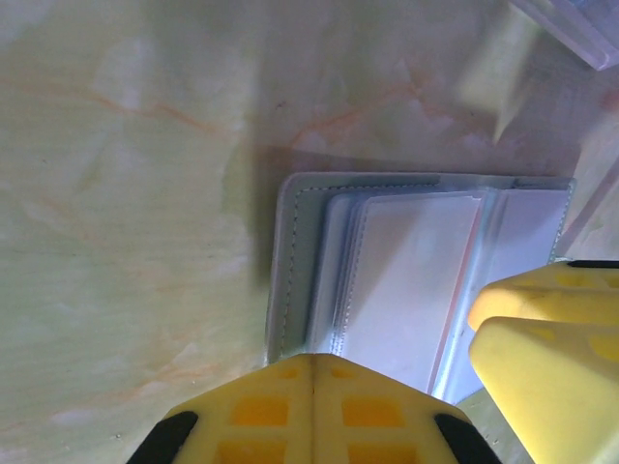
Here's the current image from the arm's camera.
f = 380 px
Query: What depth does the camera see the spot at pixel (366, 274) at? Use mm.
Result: Estimated at 98 mm.
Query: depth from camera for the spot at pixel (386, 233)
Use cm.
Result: Depth: 9.8 cm.
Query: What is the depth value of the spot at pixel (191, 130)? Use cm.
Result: 7.2 cm or so.
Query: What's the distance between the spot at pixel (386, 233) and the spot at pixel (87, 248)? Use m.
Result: Looks like 0.067 m.
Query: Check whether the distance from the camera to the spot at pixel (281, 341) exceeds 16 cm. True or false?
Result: false
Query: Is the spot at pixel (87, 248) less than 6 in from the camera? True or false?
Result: true
